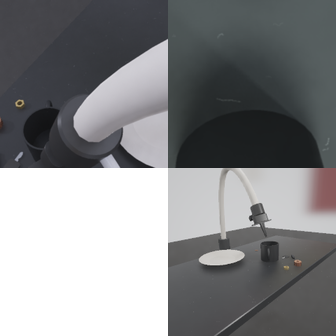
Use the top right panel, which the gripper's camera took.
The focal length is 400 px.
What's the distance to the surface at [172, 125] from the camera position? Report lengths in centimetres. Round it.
24 centimetres
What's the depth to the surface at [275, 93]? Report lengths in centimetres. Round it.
23 centimetres
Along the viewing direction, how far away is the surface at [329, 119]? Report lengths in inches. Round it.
10 inches
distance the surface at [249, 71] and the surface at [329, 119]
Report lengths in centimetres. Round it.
6 centimetres
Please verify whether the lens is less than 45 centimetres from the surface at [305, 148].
yep
